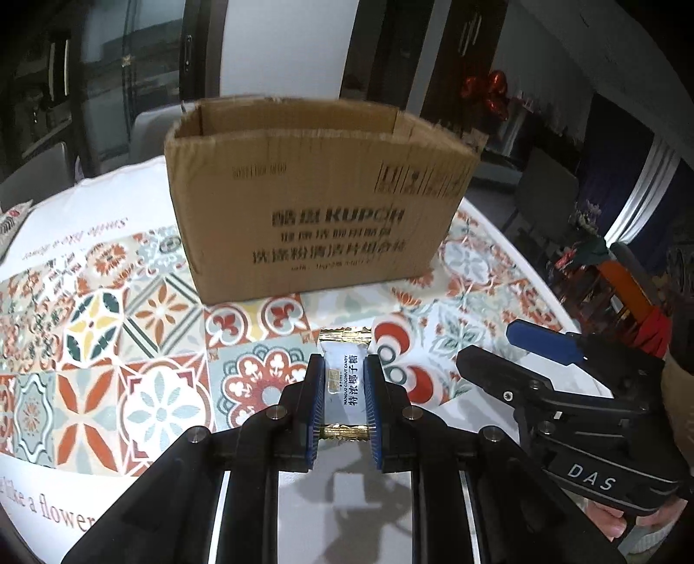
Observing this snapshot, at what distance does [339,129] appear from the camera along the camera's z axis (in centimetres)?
26.1

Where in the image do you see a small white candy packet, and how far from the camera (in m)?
[345,382], 0.119 m

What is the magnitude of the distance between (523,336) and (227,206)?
21.3 centimetres

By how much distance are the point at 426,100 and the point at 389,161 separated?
2.499 m

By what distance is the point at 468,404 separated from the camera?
202 mm

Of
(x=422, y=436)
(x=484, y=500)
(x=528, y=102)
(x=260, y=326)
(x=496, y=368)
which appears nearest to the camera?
(x=484, y=500)

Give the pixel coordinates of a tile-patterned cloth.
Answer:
(108, 338)

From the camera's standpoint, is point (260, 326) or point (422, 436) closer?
point (422, 436)

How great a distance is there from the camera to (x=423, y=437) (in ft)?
0.212

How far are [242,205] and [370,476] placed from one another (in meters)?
0.202

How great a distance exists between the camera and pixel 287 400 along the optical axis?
0.283ft

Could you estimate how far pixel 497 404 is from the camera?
204 mm

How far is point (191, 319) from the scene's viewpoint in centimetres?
21.2

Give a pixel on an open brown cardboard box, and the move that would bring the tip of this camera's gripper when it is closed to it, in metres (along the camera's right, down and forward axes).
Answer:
[316,208], offset (-0.018, -0.094, 0.046)

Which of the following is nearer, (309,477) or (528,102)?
(309,477)

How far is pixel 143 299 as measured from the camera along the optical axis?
21.2 centimetres

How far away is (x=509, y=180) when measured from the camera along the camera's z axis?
2.435m

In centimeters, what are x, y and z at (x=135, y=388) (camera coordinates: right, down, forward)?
(-17.0, 7.6, 15.8)

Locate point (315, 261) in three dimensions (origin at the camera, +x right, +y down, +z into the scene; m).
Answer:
(-0.023, -0.028, 0.219)

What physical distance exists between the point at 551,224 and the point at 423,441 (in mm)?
1551
